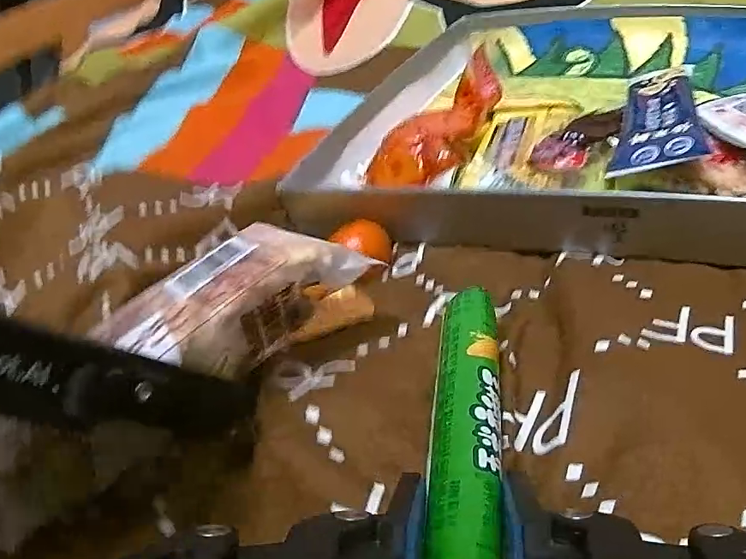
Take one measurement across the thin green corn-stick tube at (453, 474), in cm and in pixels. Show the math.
True size ≈ 1.7 cm
Endpoints: (426, 473), (501, 478)
Size in the image = √((501 - 426)² + (478 - 473)²) = 75 px
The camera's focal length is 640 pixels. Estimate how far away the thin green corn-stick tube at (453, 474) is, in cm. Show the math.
Depth = focal length × true size / size in the image = 640 × 1.7 / 75 = 14.5 cm
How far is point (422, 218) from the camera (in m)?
0.296
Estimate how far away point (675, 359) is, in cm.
20.1
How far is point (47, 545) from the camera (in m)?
0.155
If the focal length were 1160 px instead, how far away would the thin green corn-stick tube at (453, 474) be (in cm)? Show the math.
Depth = focal length × true size / size in the image = 1160 × 1.7 / 75 = 26.3 cm
